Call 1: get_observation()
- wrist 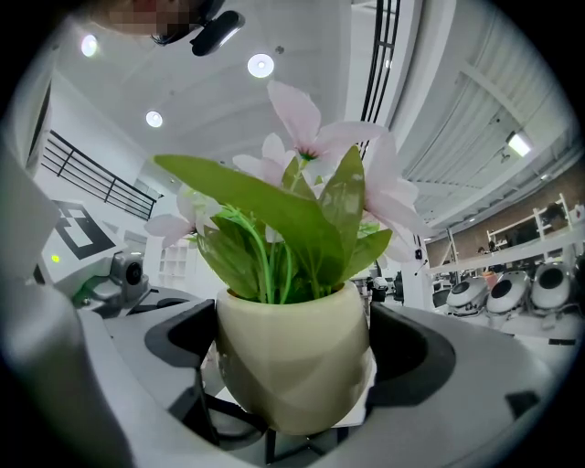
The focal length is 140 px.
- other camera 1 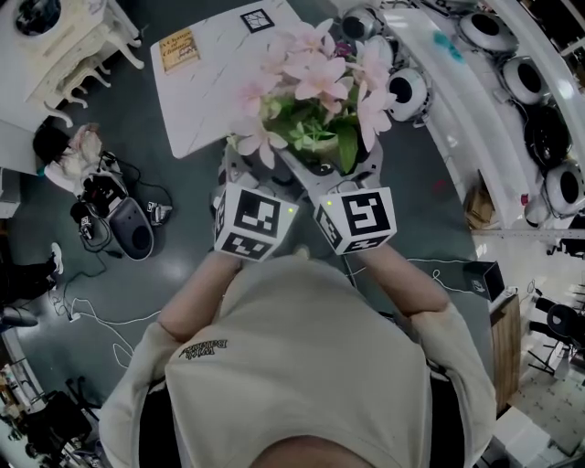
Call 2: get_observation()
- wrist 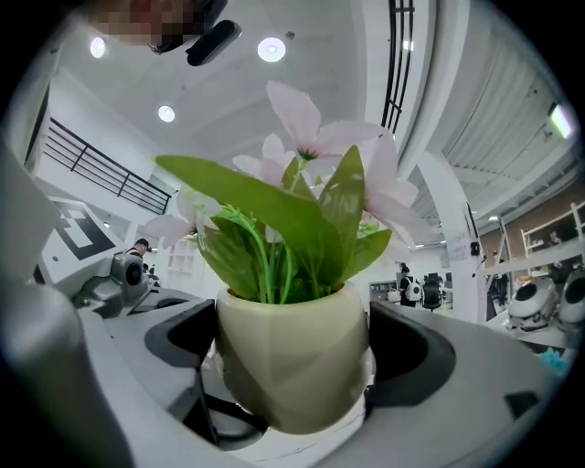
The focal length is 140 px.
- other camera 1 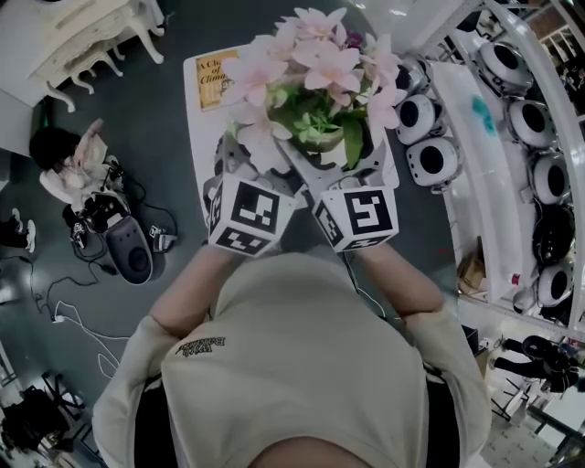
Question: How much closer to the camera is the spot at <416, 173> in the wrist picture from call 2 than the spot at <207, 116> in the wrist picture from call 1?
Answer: 1.92 m.

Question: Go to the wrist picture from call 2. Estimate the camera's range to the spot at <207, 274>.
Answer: 2.27 m.

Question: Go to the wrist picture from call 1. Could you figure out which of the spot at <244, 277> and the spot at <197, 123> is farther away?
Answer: The spot at <197, 123>.

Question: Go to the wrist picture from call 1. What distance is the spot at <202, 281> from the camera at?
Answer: 2.37 m.

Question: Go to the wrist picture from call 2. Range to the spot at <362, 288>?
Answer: 3.75 m.

